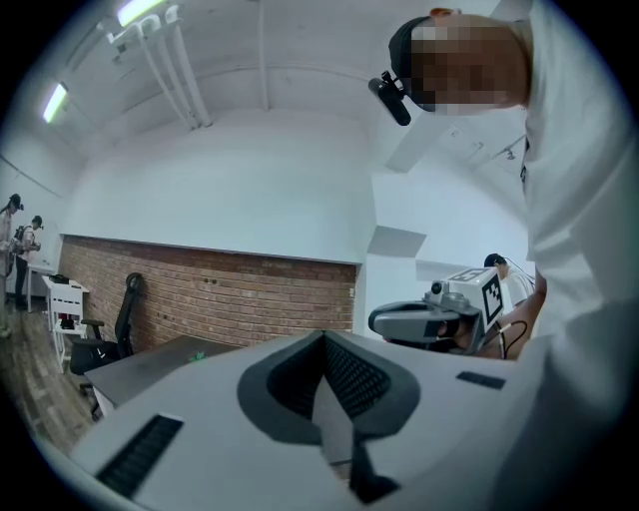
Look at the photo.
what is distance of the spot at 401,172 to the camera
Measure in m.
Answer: roughly 0.998 meters
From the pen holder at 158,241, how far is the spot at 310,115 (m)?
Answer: no pen holder visible
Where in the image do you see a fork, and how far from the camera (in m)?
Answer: not found
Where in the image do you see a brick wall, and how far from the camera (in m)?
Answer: 230,295, 0.967 meters
